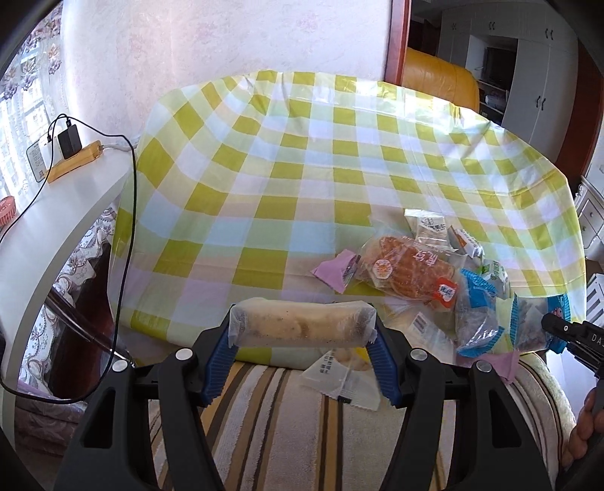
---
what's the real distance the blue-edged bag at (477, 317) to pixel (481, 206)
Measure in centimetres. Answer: 34 centimeters
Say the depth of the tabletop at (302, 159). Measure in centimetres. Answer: 44 centimeters
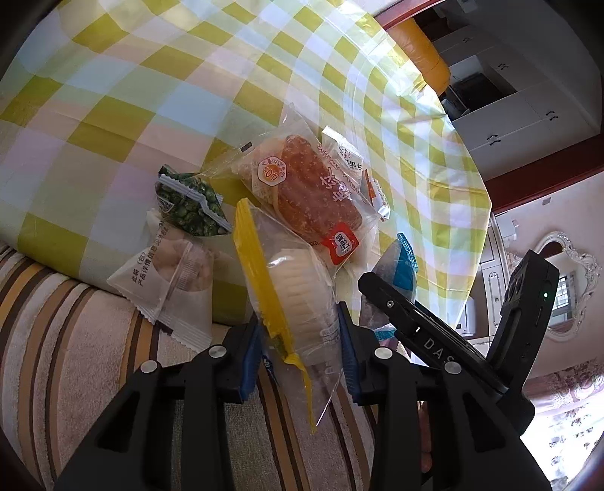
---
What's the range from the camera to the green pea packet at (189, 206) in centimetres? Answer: 11 centimeters
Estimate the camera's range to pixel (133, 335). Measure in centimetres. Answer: 8 centimeters
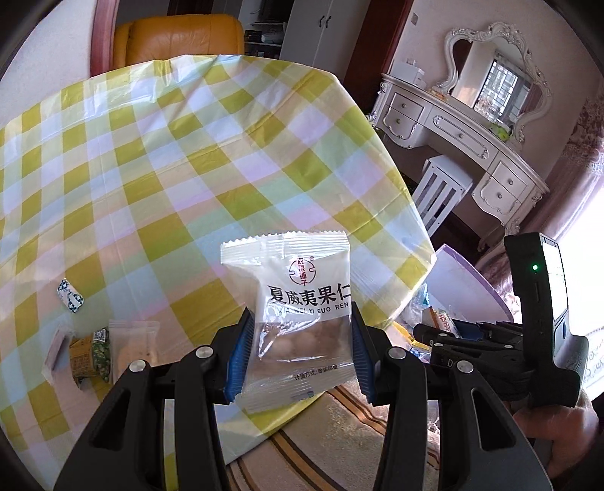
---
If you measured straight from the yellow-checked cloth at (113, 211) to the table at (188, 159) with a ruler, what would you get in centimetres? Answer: 15 centimeters
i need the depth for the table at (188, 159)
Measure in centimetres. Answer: 32 centimeters
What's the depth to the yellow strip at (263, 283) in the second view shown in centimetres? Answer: 9 centimeters
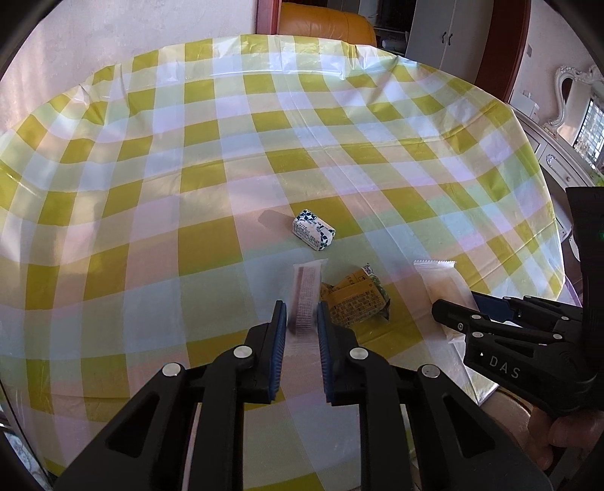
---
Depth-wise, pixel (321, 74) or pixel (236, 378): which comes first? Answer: pixel (236, 378)
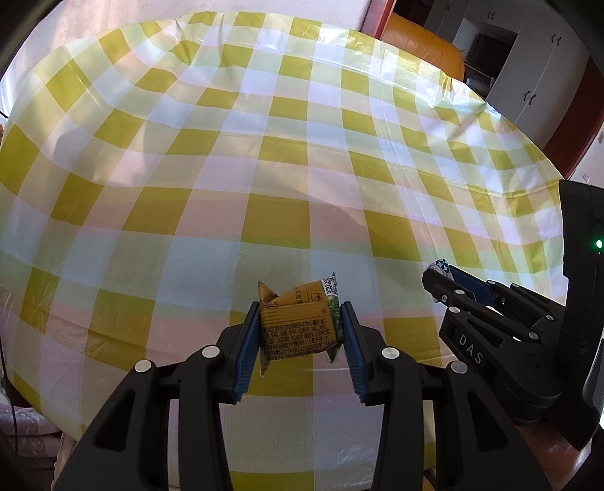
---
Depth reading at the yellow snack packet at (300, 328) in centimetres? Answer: 11 centimeters
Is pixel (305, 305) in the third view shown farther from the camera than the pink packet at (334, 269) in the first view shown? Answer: no
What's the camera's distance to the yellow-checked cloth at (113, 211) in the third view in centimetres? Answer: 23 centimeters
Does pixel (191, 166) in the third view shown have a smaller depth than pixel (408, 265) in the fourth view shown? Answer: no
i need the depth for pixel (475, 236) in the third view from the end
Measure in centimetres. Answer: 148 centimeters
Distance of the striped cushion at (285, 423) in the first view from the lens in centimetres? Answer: 12 centimeters
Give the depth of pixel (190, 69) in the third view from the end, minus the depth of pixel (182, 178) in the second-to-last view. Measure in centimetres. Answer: 11 centimeters
